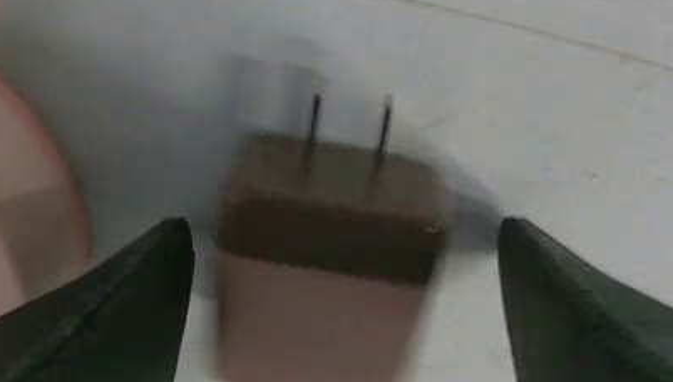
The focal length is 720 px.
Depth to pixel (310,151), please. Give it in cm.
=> 14.0 cm
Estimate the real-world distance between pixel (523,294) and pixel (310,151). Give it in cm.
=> 4.7 cm
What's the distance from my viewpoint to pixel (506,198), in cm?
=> 14.7 cm
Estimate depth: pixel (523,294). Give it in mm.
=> 126 mm
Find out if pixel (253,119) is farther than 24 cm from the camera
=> no
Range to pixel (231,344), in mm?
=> 136 mm
